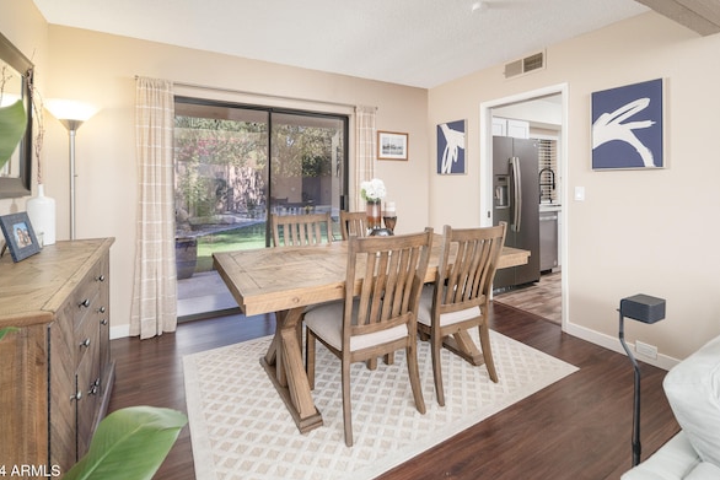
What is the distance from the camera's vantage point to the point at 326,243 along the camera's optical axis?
10.1ft

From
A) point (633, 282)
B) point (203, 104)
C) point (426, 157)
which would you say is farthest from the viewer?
point (426, 157)

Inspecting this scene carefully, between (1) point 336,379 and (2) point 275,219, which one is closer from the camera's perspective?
(1) point 336,379

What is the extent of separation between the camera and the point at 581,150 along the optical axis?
306 cm

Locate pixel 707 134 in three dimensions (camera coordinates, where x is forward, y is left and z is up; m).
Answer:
(2.33, -2.21, 0.67)

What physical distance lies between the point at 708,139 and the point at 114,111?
14.4 feet

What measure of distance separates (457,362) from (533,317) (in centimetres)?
136

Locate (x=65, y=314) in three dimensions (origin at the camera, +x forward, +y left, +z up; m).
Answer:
(1.29, 1.00, -0.25)

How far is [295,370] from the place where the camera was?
2.11 meters

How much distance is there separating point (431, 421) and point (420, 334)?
1029 millimetres

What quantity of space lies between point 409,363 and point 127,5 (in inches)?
121

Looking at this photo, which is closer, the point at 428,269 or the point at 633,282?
the point at 428,269

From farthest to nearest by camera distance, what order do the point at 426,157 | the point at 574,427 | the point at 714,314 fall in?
the point at 426,157, the point at 714,314, the point at 574,427

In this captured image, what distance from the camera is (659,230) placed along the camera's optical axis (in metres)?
2.62

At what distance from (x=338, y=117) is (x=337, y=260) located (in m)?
2.43

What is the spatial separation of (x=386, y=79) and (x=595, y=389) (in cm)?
356

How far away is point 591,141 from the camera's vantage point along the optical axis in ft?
9.71

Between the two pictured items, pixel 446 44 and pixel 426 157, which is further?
pixel 426 157

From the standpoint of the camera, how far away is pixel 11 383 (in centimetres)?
103

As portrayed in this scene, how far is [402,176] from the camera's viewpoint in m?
4.60

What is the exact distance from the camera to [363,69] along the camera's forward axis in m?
3.89

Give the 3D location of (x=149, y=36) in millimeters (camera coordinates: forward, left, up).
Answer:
(3125, 1769, 1716)

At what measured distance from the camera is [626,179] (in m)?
2.78
